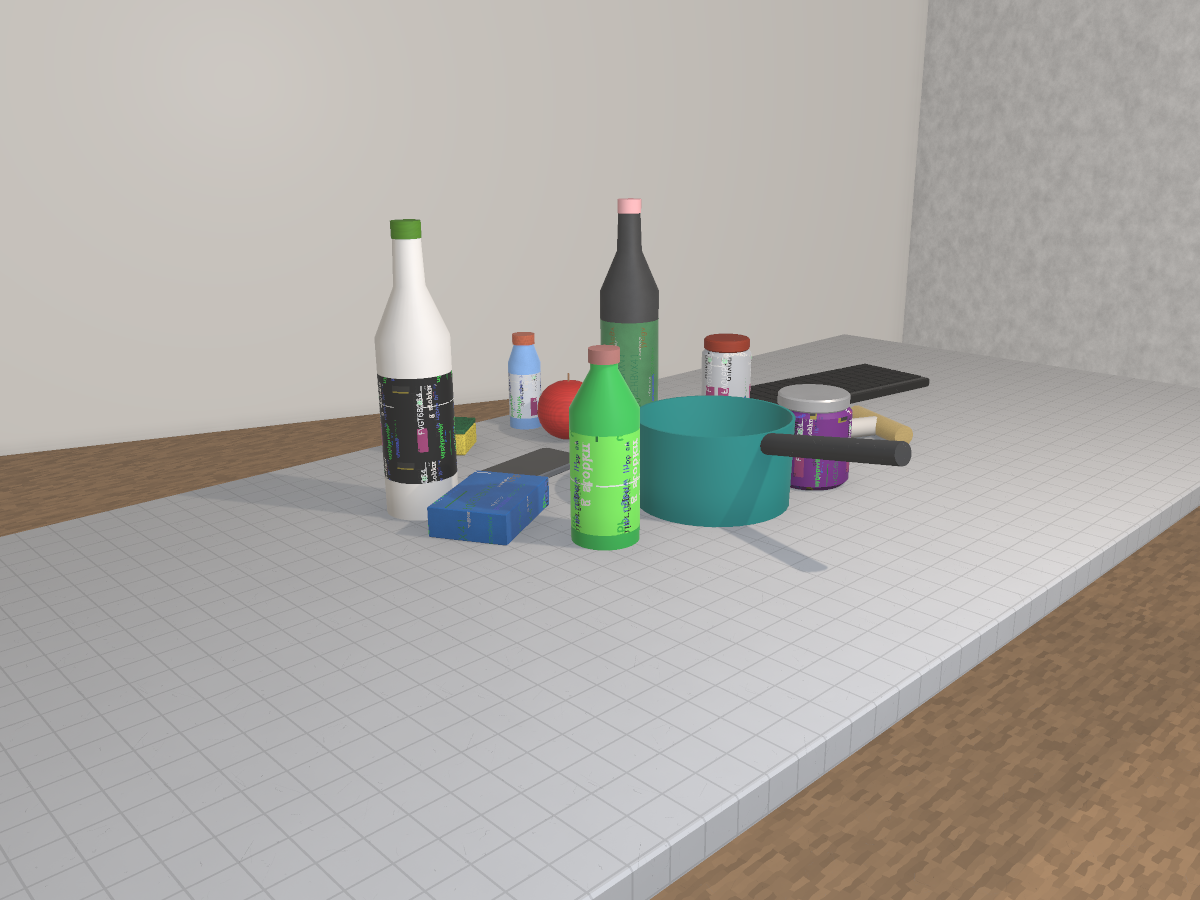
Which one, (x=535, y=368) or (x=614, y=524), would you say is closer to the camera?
(x=614, y=524)

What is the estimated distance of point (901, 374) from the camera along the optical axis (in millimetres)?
1614

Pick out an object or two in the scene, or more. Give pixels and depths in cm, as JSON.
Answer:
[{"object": "box", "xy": [488, 507], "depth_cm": 101.6}, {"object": "pot", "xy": [734, 464], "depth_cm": 102.7}]

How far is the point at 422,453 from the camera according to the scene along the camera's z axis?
105.3 cm

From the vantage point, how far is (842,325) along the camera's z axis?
5128mm

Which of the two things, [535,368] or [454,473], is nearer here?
[454,473]

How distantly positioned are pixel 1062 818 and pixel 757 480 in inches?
43.83

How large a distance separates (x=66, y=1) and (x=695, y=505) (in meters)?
3.476

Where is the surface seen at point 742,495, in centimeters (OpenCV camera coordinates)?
(14.3, 4.6, 103.9)

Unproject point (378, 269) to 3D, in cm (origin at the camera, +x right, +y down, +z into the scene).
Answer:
(-88.6, -72.2, 415.3)

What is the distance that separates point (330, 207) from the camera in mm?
4017

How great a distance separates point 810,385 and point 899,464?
0.305m

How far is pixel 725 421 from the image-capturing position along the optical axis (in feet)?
3.875

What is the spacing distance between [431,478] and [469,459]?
8.24 inches

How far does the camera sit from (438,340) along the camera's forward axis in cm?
103.2

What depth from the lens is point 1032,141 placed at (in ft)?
14.354

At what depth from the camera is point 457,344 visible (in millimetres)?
4367

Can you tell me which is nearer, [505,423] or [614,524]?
[614,524]
